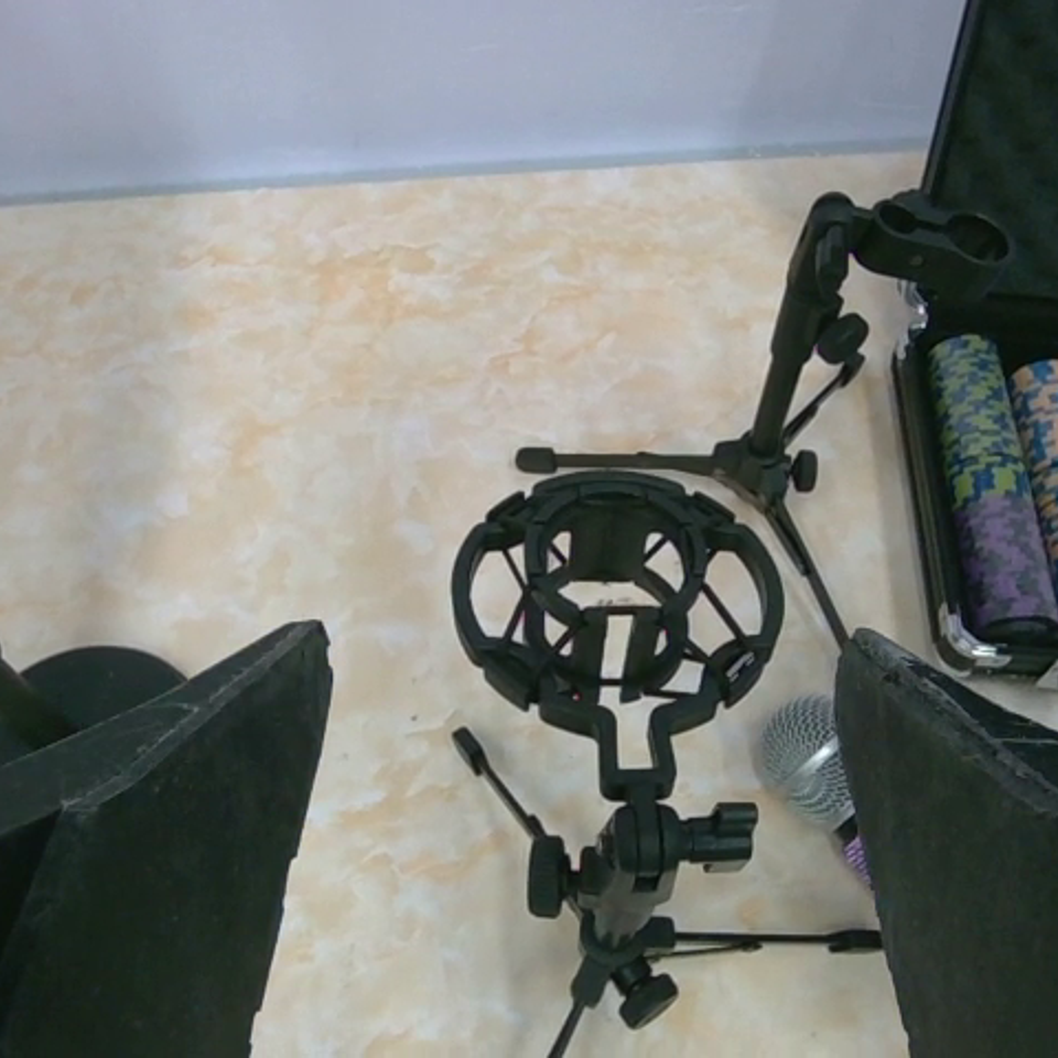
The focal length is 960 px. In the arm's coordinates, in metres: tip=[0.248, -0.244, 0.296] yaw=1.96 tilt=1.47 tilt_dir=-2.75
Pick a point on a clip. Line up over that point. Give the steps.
Clip: pixel (922, 230)
Where the gripper would land: (548, 874)
Offset right in the image ≈ 0.130 m
Offset up in the image ≈ 0.217 m
Image right, in the arm's axes = (cos(yaw), sin(yaw)) = (cos(1.96), sin(1.96)) = (-0.379, 0.925)
Image up, in the arm's axes = (-sin(yaw), cos(yaw)) = (-0.925, -0.379)
Move = offset right * image right + offset up * image up = 0.130 * (-0.379, 0.925) + 0.217 * (-0.925, -0.379) = (-0.250, 0.038) m
Target = tip + move = (0.248, -0.244) + (-0.250, 0.038) = (-0.002, -0.206) m
Length of the move = sqrt((-0.250)^2 + 0.038^2) = 0.253 m
Lined up before the move (within 0.02 m)? 0.253 >= 0.02, so no
